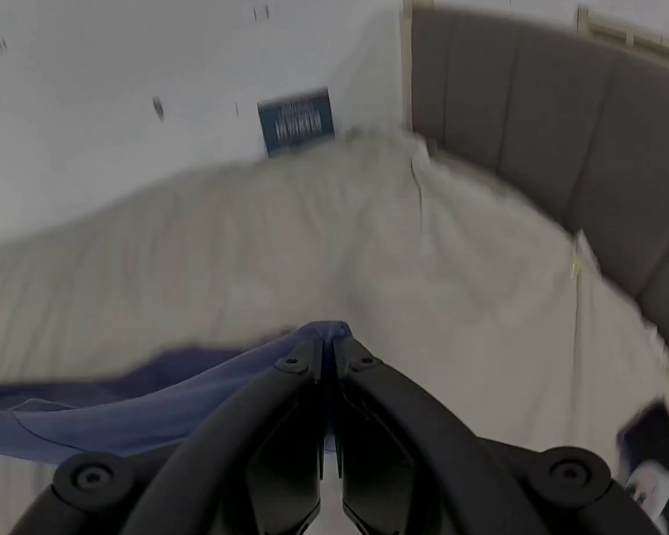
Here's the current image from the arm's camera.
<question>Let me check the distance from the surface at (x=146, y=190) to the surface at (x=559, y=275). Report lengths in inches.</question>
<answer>about 31.1 in</answer>
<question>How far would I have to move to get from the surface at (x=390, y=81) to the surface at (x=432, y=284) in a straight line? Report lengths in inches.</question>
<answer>about 23.4 in</answer>
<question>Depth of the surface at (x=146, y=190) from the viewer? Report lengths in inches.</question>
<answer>about 26.0 in</answer>
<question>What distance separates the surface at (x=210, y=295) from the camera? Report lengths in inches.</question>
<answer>about 17.0 in</answer>
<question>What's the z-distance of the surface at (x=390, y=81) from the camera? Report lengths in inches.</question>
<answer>about 29.0 in</answer>
